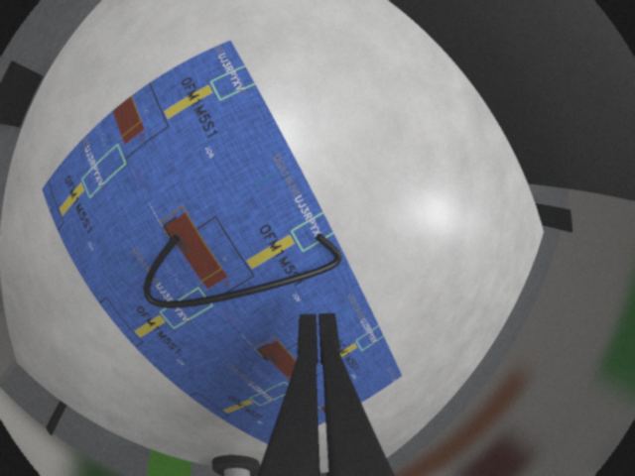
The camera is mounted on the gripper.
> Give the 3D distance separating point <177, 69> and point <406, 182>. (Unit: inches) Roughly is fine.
Roughly 10 inches in a straight line.
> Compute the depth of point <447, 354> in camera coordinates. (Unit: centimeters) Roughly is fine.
I'd estimate 32 centimeters.
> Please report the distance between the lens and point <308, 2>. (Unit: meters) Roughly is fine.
Looks like 0.14 meters.
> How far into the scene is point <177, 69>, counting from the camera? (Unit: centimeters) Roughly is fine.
That's 13 centimeters.
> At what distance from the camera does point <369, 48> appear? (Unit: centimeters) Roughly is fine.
Estimated at 17 centimeters.
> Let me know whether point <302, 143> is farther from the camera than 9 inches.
no
